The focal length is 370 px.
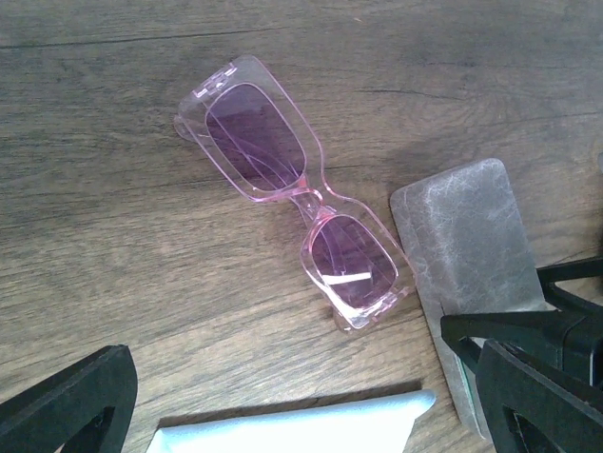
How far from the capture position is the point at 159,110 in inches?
6.98

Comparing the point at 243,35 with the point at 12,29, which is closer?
the point at 12,29

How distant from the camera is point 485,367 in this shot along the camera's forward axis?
91 millimetres

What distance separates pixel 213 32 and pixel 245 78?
0.043 m

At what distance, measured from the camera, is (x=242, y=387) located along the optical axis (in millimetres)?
184

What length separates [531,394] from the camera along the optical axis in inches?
2.85

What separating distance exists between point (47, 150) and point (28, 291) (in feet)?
0.196

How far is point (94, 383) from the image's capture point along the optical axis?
0.078 m

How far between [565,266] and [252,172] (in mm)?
201

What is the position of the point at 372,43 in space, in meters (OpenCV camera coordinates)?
(0.044, -0.113, 0.229)

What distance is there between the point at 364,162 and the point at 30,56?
0.168 metres

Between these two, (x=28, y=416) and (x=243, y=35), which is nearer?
(x=28, y=416)

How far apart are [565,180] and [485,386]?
27.3 centimetres

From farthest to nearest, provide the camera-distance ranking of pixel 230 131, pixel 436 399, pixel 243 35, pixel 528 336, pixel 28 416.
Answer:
pixel 436 399, pixel 243 35, pixel 230 131, pixel 528 336, pixel 28 416

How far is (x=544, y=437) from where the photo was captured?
7.8 cm

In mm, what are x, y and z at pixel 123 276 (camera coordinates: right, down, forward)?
(-80, 22, 167)

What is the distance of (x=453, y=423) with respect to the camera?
0.771 ft

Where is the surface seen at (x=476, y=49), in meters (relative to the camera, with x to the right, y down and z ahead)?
(0.124, -0.126, 0.263)

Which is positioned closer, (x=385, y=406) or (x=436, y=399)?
(x=385, y=406)

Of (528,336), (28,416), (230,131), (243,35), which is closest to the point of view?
(28,416)

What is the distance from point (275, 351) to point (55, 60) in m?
0.169

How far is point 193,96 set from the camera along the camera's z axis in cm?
16.7

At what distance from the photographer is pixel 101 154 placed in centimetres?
16.6
